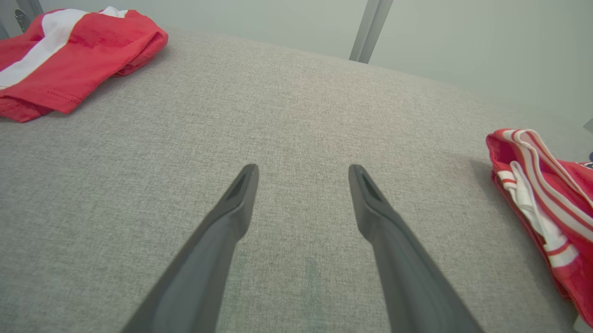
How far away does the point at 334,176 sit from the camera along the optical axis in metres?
0.196

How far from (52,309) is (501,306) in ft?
0.932

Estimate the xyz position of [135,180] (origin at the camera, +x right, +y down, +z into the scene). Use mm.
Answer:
(-118, 16, 163)

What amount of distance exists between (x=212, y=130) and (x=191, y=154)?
0.033 meters

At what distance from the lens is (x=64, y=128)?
18.2 cm

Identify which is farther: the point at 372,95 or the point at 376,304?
the point at 372,95

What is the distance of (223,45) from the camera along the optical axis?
13.76 inches

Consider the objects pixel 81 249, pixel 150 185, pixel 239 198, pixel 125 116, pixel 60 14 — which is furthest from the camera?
pixel 60 14

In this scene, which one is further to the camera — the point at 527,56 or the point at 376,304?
the point at 527,56

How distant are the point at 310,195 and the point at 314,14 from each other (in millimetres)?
646

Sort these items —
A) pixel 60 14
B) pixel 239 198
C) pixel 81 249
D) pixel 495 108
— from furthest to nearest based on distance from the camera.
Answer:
pixel 495 108 > pixel 60 14 > pixel 81 249 > pixel 239 198

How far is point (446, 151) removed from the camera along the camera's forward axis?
0.245 metres

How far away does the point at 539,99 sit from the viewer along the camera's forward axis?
77.6 cm

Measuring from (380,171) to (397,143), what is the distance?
0.051 meters

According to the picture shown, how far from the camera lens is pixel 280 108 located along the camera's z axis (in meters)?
0.247

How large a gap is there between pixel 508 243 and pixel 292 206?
0.611 feet

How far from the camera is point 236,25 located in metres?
0.674

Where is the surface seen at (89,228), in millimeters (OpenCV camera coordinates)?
(-132, 45, 138)

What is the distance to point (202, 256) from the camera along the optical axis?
65 mm

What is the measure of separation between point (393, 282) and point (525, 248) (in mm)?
211

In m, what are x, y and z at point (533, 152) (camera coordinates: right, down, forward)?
(0.204, -0.005, 0.186)

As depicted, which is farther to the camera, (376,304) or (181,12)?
(181,12)

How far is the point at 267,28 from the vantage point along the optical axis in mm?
676
